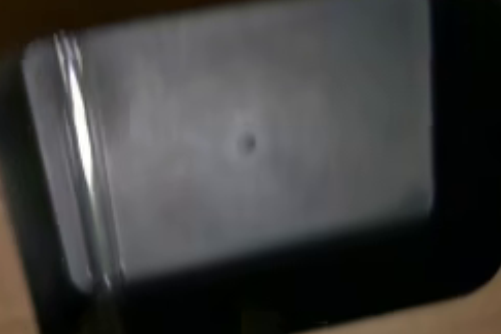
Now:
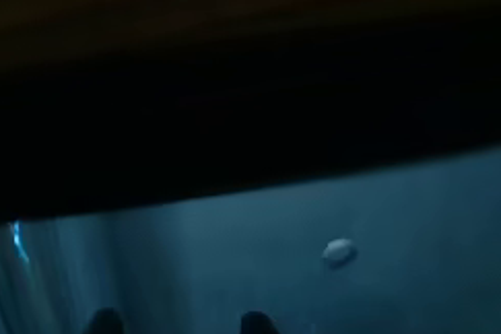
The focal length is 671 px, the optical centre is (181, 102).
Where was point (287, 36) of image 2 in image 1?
[197, 5]
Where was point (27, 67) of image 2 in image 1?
[81, 22]
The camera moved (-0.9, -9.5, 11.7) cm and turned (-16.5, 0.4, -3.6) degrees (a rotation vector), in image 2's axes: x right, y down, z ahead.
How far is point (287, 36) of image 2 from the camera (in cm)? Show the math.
Match in image 1: (197, 5)
Lens distortion: small
Without the rotation = (197, 5) rotated by (16.5, -0.4, 3.6) degrees = (207, -206)
Disparity in y = -206 - 36 = -242 px
Pixels from centre = -206 - 102 = -308 px
Depth = (focal length * move down - pixels from centre * move ahead) / disparity = (671 * (-9.5) - (-308) * 11.7) / (-242) = (-6374.5 - (-3603.6)) / (-242) = -2770.9 / (-242) = 11.5 cm
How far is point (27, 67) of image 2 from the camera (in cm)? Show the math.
Match in image 1: (81, 22)
Lens distortion: small
Without the rotation = (81, 22) rotated by (16.5, -0.4, 3.6) degrees = (80, -194)
Disparity in y = -194 - 67 = -261 px
Pixels from centre = -194 - 102 = -296 px
Depth = (focal length * move down - pixels from centre * move ahead) / disparity = (671 * (-9.5) - (-296) * 11.7) / (-261) = (-6374.5 - (-3463.2)) / (-261) = -2911.3 / (-261) = 11.2 cm
